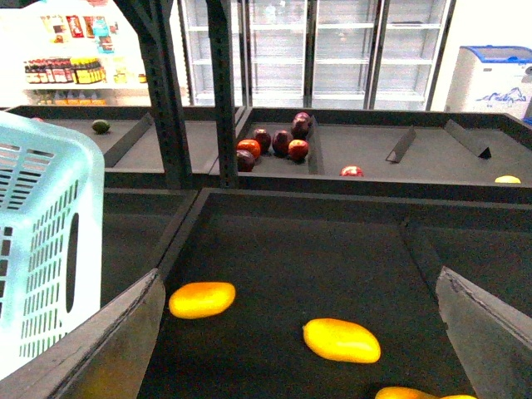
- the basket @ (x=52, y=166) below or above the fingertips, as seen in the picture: Above.
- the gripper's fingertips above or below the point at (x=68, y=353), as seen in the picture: Above.
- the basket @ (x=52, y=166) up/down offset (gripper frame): Down: 3.1 inches.
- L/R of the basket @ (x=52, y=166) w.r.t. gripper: Left.
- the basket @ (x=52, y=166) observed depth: 14.5 inches.
